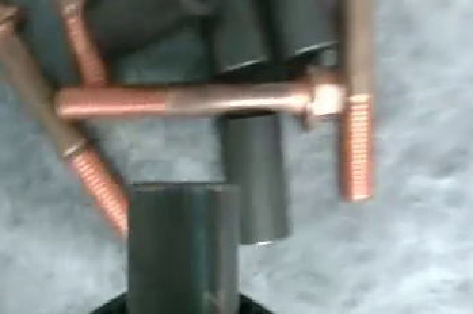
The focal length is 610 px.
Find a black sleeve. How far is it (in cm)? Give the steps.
Location: (183, 252)
Edges: (128, 295), (237, 295)
Size in pixels = 237 - 128 = 109 px
Actual size ≈ 2.0 cm
Distance = focal length * actual size / size in pixels = 610 * 2.0 / 109 = 11.2 cm
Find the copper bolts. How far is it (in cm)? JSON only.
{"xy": [197, 103], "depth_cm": 16.3}
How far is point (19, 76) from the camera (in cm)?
16.1
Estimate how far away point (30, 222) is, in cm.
17.4
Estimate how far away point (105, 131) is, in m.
0.172
